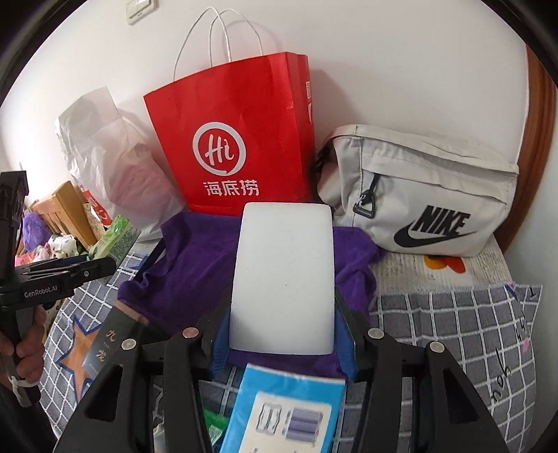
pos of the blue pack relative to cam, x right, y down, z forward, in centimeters (-0.1, 14.2, 13.1)
